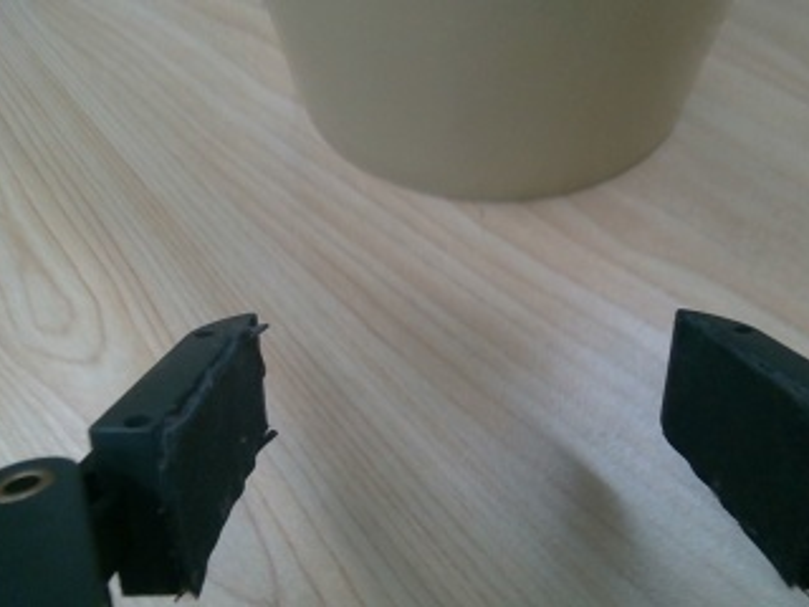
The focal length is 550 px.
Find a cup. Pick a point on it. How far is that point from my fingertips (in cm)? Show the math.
Where the fingertips would meet: at (459, 335), depth: about 11.2 cm
Cup: at (481, 97), depth: about 13.1 cm
Ahead = object depth - fingertip depth = 13.1 - 11.2 = 1.9 cm
Right of the fingertips: about 0.7 cm
Down from the fingertips: about -5.6 cm
Distance = sqrt(ahead^2 + right^2 + down^2) = sqrt(1.9^2 + 0.7^2 + (-5.6)^2) = 6.0 cm
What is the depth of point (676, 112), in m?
0.163
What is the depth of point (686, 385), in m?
0.087
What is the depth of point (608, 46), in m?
0.122
